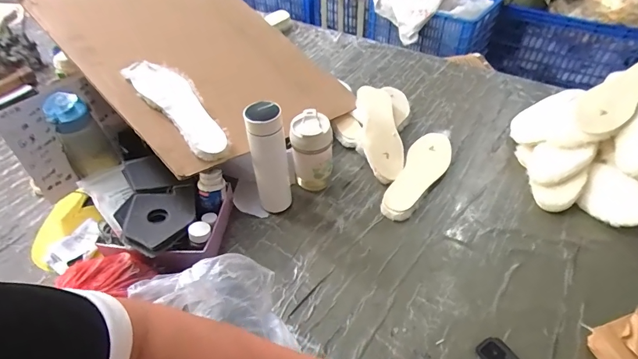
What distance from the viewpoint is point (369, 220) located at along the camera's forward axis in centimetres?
74.2

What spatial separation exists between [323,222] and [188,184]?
27.1cm

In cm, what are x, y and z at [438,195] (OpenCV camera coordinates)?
(24.7, 3.4, 76.9)

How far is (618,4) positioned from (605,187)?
4.783 ft

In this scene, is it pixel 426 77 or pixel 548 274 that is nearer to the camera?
pixel 548 274

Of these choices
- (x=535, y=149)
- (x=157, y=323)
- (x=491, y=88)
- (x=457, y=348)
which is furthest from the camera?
(x=491, y=88)

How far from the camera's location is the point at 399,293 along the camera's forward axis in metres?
0.631

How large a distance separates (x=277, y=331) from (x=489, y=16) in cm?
183.9

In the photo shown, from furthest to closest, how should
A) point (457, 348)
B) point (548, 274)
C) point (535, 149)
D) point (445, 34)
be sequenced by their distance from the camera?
point (445, 34) → point (535, 149) → point (548, 274) → point (457, 348)

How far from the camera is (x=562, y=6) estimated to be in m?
1.820

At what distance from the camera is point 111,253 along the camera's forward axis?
63.1 cm

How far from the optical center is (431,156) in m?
0.836

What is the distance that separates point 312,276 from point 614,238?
546 millimetres

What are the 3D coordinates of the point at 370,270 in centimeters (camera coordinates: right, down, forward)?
(9.2, 16.2, 66.4)

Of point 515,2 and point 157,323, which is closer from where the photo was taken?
point 157,323

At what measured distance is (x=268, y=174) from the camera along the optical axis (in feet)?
2.438

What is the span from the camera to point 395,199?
0.750 m

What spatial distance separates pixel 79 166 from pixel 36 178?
0.352 ft

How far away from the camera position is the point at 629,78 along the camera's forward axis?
0.737 metres

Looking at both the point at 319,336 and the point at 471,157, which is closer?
the point at 319,336

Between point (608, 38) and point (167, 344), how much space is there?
2.274m

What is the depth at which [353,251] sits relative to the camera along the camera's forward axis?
694 millimetres

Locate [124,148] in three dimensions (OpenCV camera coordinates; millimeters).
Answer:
(-424, -68, 813)
